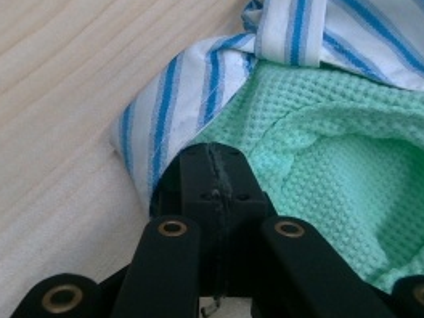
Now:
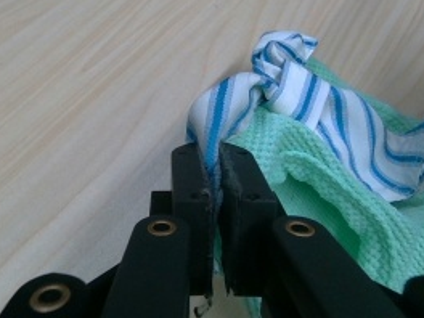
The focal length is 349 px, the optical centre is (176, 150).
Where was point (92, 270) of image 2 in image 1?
[19, 139]
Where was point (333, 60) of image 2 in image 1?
out of view
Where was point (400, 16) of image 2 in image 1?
out of view
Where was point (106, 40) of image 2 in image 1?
out of view
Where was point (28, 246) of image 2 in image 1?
out of view
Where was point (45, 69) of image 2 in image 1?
out of view
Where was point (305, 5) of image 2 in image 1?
out of view
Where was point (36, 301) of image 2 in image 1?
on the gripper
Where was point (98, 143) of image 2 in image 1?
out of view
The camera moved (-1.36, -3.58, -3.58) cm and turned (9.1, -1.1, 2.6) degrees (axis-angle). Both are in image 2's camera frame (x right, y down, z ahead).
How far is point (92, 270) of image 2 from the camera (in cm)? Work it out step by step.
Same point in image 1: (19, 139)
Lens distortion: small
With the camera's turn undone = (19, 139) rotated by (-9.1, 1.1, -2.6) degrees = (27, 202)
Disparity in y = 202 - 270 = -68 px
Pixels from centre = 202 - 150 = 52 px
Depth = (focal length * move down - pixels from centre * move ahead) / disparity = (349 * (-3.58) - 52 * (-3.58)) / (-68) = (-1249.42 - (-186.16)) / (-68) = -1063.26 / (-68) = 15.6 cm
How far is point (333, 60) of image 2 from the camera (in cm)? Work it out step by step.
Same point in image 1: out of view, so can't triangulate
Depth by eye ≈ 22.1 cm
